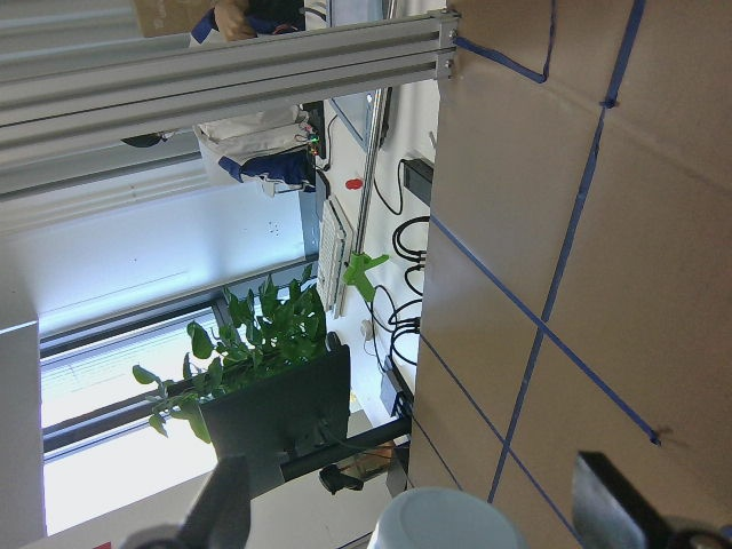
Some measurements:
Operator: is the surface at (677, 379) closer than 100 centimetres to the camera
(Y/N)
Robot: Y
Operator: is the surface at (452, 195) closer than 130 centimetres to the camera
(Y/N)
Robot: Y
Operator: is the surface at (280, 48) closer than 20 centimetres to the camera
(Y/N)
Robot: N
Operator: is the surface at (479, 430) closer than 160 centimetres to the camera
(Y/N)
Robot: Y
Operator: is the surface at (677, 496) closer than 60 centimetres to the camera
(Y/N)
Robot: Y
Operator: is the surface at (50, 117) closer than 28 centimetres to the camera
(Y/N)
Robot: N
